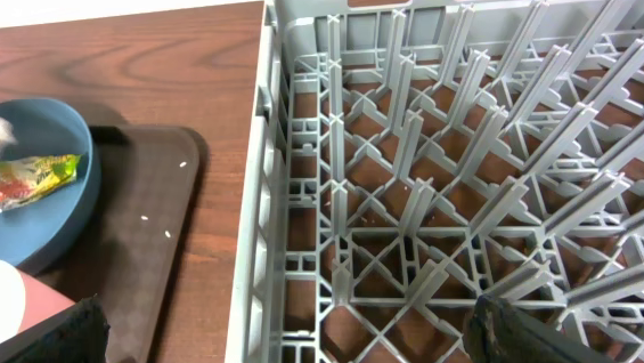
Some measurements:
fingertip-to-brown tray at 116,264 lateral offset: 14.8 cm to the left
the yellow-green wrapper at 32,176 distance from fingertips: 36.2 cm
fingers to the brown tray at 116,264 forward along the gripper's axis: 19.9 cm
